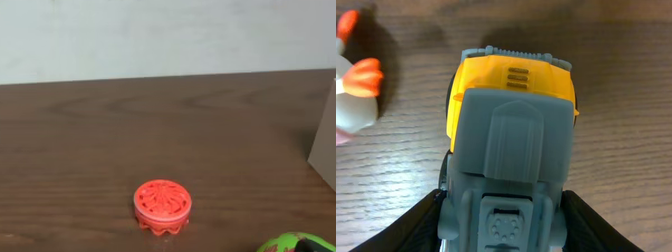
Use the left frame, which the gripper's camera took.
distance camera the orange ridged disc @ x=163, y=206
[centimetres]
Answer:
32.6cm
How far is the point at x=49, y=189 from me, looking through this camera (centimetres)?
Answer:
36.6cm
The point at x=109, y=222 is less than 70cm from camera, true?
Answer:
Yes
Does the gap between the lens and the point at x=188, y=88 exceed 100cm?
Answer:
No
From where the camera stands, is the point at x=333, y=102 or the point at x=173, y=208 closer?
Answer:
The point at x=173, y=208
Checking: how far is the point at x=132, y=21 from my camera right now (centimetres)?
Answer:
57.6cm
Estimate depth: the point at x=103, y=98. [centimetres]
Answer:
55.4cm
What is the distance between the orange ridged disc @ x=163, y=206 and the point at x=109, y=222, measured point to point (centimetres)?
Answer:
5.4cm
